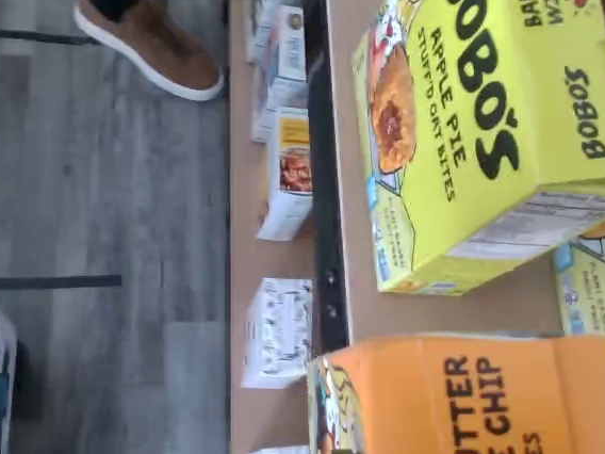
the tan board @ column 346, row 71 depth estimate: 404 mm
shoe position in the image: column 148, row 45
